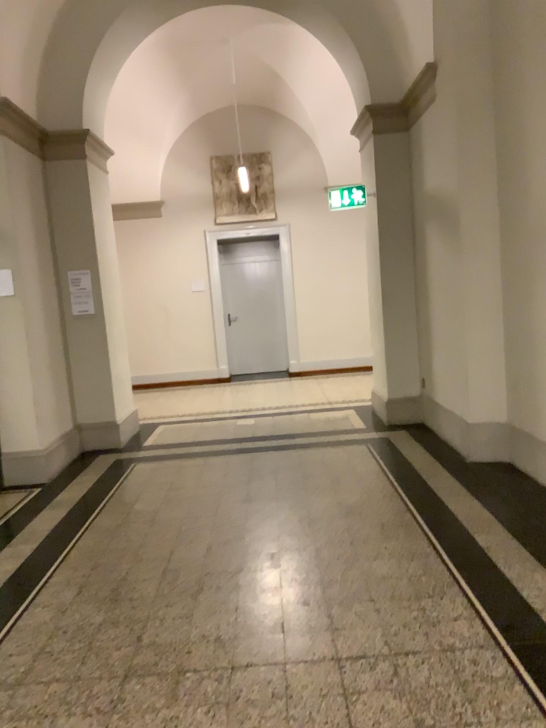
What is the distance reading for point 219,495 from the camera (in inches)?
167

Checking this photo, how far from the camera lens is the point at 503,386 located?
4457 millimetres

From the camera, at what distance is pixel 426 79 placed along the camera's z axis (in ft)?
16.2

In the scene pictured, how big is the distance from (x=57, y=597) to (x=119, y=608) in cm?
37

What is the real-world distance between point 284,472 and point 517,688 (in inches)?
107

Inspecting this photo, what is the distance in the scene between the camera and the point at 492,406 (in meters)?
4.55

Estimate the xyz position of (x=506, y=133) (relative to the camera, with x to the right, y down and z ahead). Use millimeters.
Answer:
(1559, -1479, 4031)

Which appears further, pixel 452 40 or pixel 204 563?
pixel 452 40

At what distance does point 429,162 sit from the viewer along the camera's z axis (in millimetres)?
4930

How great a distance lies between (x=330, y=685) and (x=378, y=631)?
39cm

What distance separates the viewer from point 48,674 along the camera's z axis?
2.31 meters

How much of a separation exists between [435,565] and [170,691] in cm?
141

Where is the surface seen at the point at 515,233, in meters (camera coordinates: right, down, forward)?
(1.63, -0.82, 4.07)

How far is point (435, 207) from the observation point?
4828 millimetres

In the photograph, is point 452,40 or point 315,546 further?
point 452,40

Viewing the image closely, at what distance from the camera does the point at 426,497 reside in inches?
153

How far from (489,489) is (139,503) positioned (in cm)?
234

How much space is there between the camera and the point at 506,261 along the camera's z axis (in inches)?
168

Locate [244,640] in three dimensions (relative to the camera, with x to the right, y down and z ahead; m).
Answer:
(-0.11, 1.15, 2.45)

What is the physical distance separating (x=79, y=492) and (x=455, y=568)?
9.20ft
